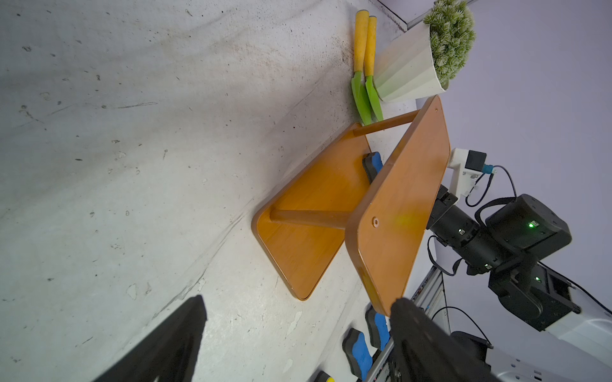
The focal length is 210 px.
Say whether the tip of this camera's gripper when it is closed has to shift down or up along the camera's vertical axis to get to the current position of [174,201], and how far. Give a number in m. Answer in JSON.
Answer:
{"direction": "up", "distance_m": 0.039}

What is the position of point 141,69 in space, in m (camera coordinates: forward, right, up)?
(0.193, -0.144, 0.100)

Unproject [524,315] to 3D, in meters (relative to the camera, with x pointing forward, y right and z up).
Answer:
(0.308, 0.322, -0.172)

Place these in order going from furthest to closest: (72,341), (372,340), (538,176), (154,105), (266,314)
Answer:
(538,176), (372,340), (266,314), (154,105), (72,341)

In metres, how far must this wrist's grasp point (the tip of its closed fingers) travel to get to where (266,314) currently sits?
0.197

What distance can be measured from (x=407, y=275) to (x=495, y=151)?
0.590m

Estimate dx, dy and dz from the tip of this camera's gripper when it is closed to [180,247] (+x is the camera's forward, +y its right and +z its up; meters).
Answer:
(0.110, -0.115, -0.003)

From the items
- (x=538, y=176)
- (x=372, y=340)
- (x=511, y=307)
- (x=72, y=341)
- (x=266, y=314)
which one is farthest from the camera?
(x=538, y=176)

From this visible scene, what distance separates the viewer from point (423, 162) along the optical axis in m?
0.247

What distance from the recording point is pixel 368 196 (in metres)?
0.176

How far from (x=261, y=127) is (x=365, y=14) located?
32.3cm

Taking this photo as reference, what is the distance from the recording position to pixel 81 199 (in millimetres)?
162

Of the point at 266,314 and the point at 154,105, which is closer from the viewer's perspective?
the point at 154,105

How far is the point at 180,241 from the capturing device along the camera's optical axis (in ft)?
0.674

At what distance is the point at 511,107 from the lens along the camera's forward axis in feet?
1.784

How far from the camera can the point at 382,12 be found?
1.793ft

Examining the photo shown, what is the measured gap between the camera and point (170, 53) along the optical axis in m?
0.210

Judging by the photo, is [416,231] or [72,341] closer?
[72,341]

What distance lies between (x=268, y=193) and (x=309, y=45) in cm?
24.3

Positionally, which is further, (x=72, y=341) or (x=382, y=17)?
(x=382, y=17)

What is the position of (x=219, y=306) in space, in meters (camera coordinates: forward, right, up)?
(0.226, -0.085, -0.116)

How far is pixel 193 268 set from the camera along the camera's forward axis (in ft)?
0.693

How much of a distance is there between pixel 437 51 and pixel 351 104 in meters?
0.172

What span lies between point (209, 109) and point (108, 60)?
85 mm

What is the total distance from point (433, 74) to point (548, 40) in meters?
0.347

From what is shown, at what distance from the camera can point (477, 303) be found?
666mm

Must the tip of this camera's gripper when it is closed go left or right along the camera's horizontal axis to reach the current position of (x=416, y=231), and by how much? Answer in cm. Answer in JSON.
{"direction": "right", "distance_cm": 12.1}
